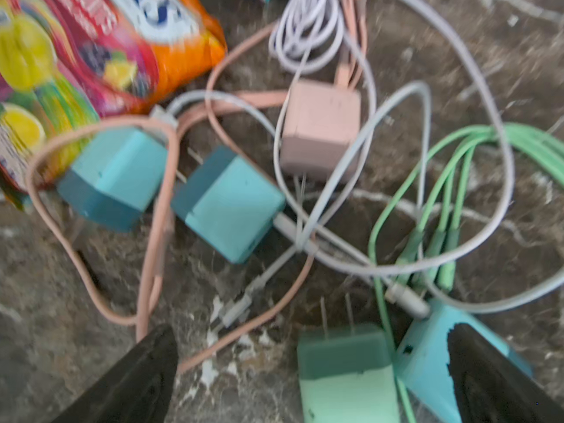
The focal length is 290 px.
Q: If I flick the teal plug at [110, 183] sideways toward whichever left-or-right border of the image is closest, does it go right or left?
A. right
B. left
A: B
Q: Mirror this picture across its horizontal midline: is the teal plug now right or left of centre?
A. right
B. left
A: B
